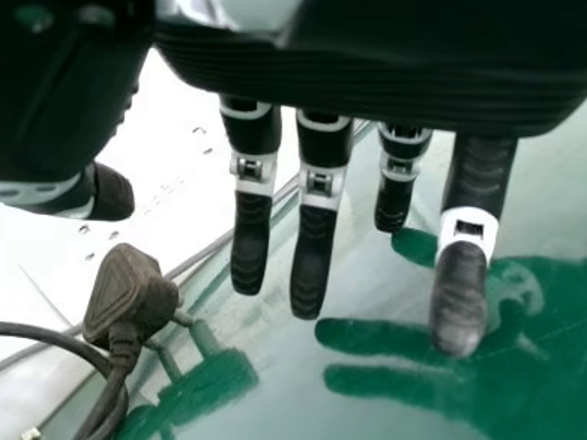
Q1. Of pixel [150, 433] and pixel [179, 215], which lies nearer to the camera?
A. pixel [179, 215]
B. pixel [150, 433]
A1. B

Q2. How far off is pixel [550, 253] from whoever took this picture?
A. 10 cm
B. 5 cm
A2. A

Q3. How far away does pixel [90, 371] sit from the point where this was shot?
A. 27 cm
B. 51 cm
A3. A

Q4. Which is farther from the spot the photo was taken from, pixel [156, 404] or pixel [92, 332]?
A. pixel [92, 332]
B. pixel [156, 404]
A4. A

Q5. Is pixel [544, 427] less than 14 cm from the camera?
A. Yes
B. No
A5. A

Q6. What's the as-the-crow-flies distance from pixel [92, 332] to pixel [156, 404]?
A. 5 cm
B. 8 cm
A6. A

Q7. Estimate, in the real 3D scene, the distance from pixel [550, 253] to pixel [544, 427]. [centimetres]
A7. 4 cm

